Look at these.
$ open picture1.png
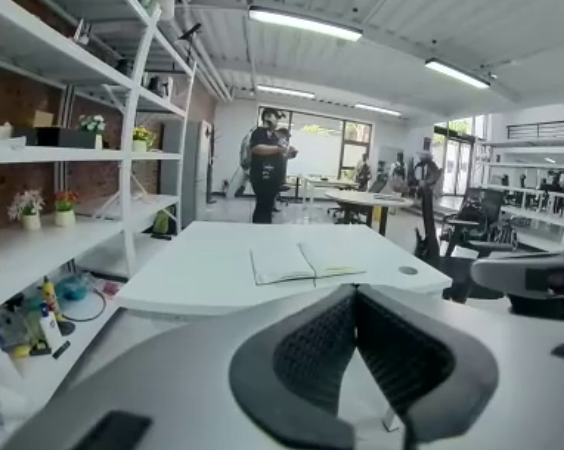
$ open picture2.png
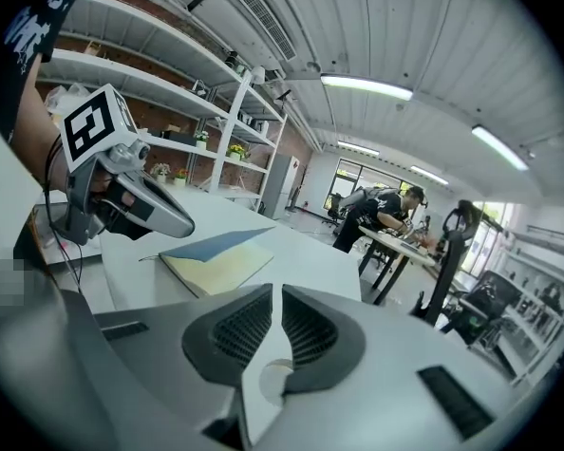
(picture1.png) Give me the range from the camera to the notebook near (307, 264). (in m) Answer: 0.625
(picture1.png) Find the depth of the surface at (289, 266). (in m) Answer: 0.617
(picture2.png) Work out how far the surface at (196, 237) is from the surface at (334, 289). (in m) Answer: 0.350
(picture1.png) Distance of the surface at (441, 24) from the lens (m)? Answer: 1.410
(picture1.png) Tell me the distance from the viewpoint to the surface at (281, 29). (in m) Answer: 2.378
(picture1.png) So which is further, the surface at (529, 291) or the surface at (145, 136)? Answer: surface at (145, 136)
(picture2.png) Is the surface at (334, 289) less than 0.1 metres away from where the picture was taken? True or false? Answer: false
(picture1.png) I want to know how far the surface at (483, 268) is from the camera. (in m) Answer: 0.153
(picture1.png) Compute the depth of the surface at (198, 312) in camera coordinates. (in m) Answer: 0.443
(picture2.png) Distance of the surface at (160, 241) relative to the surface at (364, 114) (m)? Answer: 3.686
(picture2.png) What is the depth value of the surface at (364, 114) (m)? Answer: 2.282
